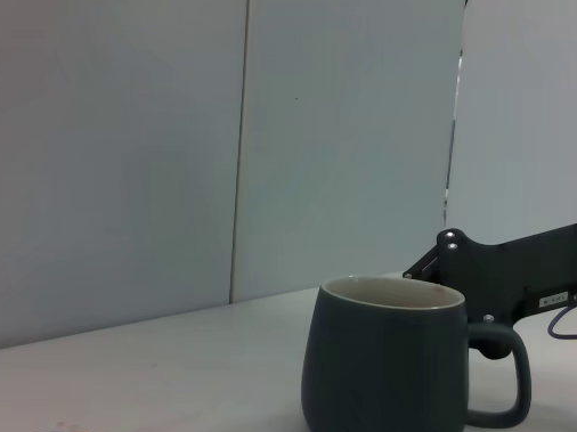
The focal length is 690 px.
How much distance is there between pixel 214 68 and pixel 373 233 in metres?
0.321

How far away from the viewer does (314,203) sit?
2.453 ft

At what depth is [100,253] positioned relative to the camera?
1.829ft

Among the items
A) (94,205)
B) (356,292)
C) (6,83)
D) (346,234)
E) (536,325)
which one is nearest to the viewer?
(356,292)

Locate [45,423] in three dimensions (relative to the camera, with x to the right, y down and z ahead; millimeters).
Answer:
(-139, 119, 394)

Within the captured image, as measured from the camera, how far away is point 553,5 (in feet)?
2.788

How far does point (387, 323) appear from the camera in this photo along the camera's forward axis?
33.5cm

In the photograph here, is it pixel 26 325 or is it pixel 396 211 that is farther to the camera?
pixel 396 211

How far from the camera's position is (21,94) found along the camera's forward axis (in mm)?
485

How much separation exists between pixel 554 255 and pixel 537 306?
3.1cm

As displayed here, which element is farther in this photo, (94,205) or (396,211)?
(396,211)

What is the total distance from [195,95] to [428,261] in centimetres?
26.8

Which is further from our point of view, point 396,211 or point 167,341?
point 396,211

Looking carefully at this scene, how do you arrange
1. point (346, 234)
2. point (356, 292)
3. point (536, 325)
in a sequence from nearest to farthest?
point (356, 292) < point (536, 325) < point (346, 234)

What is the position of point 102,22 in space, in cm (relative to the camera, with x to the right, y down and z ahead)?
(-14.0, -14.6, 52.2)

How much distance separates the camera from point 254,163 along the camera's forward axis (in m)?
0.670

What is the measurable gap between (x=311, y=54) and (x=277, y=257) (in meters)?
0.209

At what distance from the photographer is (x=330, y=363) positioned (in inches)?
13.79

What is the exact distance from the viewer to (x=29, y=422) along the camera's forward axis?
1.292 feet

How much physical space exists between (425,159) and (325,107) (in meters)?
0.218

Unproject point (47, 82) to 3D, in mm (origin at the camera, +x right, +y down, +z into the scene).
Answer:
(-174, -96, 497)

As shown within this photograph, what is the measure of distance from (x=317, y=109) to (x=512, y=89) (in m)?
0.303

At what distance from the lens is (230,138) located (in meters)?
0.640
